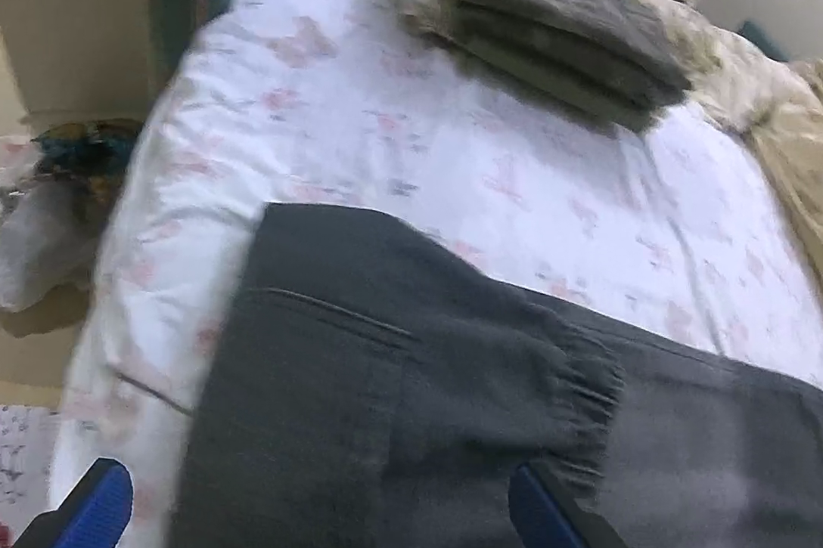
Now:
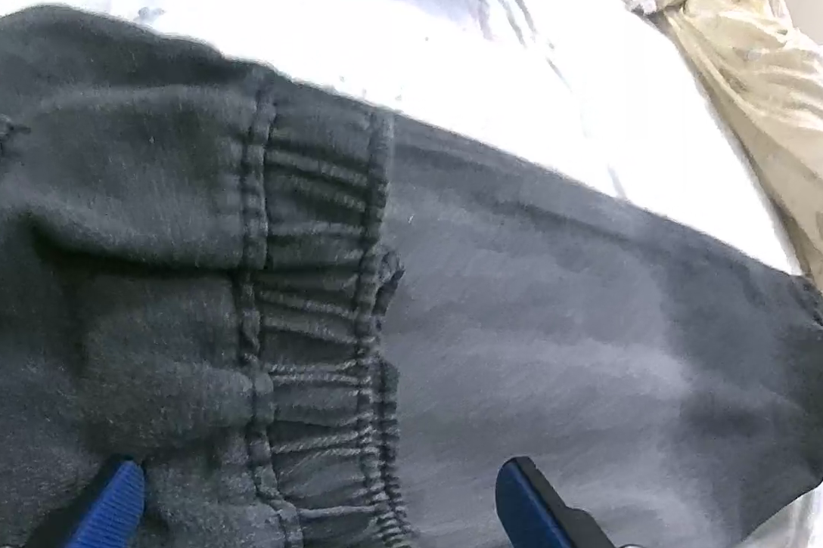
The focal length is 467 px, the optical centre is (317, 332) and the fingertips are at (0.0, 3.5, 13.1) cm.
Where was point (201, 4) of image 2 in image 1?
[441, 181]
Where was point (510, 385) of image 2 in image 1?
[640, 507]
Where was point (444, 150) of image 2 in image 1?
[620, 341]
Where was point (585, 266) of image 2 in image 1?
[692, 414]
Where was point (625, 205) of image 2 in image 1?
[721, 361]
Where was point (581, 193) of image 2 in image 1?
[695, 361]
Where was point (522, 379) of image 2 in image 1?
[647, 503]
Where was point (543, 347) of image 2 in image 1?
[661, 478]
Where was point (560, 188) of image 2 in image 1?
[683, 359]
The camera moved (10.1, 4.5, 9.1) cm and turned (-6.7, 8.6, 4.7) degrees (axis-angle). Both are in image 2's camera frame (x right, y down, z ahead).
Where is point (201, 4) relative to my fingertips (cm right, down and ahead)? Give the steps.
Same point in image 1: (441, 181)
Lens distortion: too large to triangulate
Estimated depth ≈ 22.5 cm
Right of the camera ≈ -7.0 cm
Down from the camera ≈ -19.8 cm
Offset = (right, down, depth) - fingertips = (-7.0, -19.8, 22.5) - (0.0, 3.5, 13.1) = (-7.0, -23.3, 9.4) cm
Would the fingertips close on that exact spot? no
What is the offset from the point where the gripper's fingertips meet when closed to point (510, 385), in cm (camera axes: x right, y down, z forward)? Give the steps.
Same point in image 1: (640, 507)
Lens distortion: too large to triangulate
Estimated depth ≈ 18.5 cm
Right of the camera ≈ 8.1 cm
Down from the camera ≈ 2.2 cm
Offset = (right, down, depth) - fingertips = (8.1, 2.2, 18.5) - (0.0, 3.5, 13.1) = (8.1, -1.3, 5.4) cm
Would the fingertips close on that exact spot? no
